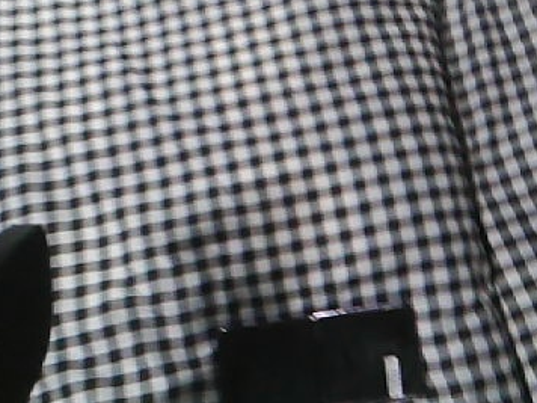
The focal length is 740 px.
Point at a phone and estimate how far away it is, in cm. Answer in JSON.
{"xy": [322, 361], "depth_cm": 57.9}
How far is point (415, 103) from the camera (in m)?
0.655
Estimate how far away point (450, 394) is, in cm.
56.6
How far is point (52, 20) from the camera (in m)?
0.725
